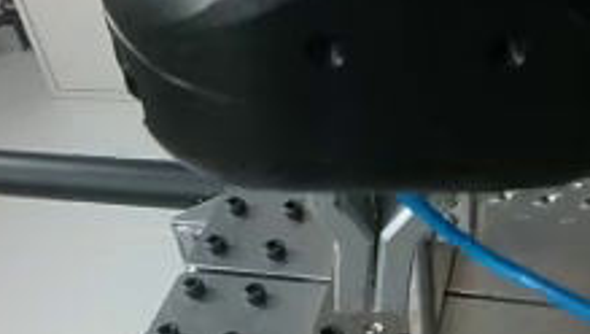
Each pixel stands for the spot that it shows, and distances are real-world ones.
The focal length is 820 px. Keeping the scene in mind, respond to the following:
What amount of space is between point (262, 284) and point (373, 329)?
0.063 m

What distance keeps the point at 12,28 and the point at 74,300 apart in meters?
1.127

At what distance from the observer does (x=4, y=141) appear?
1900 mm

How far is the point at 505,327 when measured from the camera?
32.6 cm

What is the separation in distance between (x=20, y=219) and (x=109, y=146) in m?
0.259

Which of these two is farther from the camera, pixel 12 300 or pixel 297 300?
pixel 12 300

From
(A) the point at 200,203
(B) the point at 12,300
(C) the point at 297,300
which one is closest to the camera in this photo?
(C) the point at 297,300

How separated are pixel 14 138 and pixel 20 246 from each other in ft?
1.281

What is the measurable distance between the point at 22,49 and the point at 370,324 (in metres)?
2.123

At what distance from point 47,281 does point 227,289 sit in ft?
4.025

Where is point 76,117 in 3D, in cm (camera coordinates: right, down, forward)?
(-50.9, -11.5, 194.2)

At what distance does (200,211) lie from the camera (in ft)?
1.462

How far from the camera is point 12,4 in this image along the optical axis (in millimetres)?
2161

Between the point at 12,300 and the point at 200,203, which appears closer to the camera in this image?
the point at 200,203

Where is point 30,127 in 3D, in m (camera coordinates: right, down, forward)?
(-0.613, -0.089, 1.934)

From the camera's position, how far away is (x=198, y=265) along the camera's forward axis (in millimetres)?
385

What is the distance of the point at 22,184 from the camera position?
0.533m

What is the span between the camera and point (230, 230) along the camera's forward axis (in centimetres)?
40.4

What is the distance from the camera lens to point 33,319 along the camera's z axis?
56.56 inches

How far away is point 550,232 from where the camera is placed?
0.369 metres

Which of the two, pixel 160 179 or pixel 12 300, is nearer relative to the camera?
pixel 160 179

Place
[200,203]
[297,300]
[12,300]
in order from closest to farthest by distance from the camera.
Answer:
[297,300]
[200,203]
[12,300]

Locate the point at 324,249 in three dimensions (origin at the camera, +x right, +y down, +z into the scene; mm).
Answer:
(14, 39, 382)
